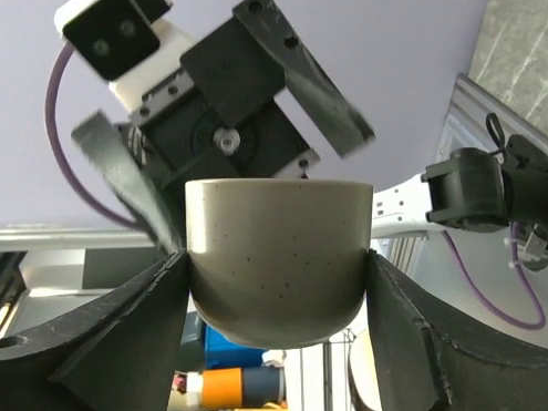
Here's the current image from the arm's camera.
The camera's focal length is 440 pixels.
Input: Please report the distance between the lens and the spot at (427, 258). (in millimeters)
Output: 851 millimeters
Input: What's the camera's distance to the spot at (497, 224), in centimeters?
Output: 45.1 centimeters
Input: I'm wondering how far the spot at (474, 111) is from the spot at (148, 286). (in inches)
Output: 26.7 inches
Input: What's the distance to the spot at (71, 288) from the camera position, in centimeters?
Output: 324.1 centimeters
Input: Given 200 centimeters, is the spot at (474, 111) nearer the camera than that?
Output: Yes
